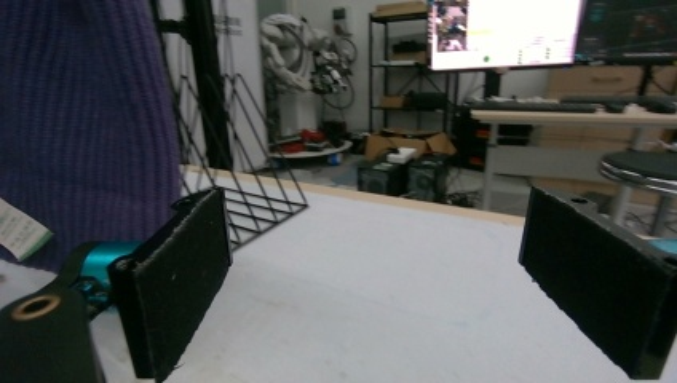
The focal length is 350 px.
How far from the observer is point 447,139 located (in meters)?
2.804

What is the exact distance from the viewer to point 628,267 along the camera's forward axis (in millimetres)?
67

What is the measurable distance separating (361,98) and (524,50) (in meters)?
2.074

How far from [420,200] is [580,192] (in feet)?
4.051

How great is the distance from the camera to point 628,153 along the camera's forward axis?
0.986 meters

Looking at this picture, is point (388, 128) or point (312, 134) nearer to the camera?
point (312, 134)

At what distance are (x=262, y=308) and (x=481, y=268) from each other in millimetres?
204

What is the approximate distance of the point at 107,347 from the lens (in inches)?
9.65

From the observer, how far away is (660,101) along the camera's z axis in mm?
1328

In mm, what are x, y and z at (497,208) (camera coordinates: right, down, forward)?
(959, 106, 2092)

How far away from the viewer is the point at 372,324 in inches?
10.33

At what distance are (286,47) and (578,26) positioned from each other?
2.173m

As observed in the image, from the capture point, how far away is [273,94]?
2.979 metres

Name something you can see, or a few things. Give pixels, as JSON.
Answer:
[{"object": "black wire rack", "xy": [240, 184]}, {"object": "beanie", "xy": [79, 120]}]

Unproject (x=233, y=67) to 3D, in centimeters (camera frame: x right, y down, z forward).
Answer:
(-66.6, -78.3, 220.2)

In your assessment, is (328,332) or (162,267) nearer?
(162,267)

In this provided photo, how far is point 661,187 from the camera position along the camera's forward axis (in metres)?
0.808

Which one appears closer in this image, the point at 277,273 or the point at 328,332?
the point at 328,332
